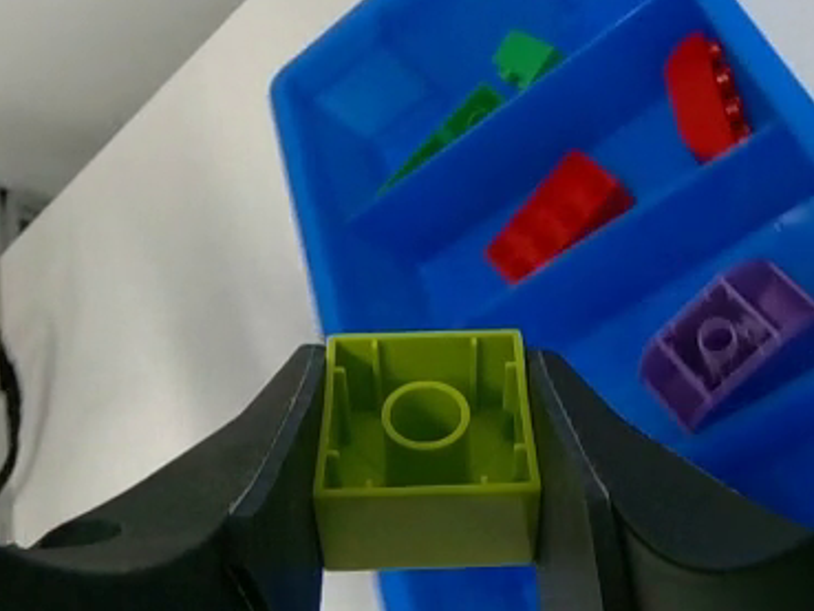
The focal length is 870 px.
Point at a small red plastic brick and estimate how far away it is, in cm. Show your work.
Position in the image: (579, 197)
Opposite edges: (503, 276), (606, 173)
Apparent span = sqrt((606 - 503)^2 + (276 - 173)^2) = 146 px
Real span: about 6.3 cm
Depth = focal length * real span / apparent span = 870 * 6.3 / 146 = 37.5 cm
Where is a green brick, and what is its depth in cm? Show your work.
Position in the image: (426, 462)
Opposite edges: (423, 335), (428, 566)
Apparent span = sqrt((428 - 423)^2 + (566 - 335)^2) = 231 px
Real span: about 3.5 cm
Depth = focal length * real span / apparent span = 870 * 3.5 / 231 = 13.2 cm
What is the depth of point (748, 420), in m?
0.280
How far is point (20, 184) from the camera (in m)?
0.808
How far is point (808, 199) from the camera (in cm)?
33.8
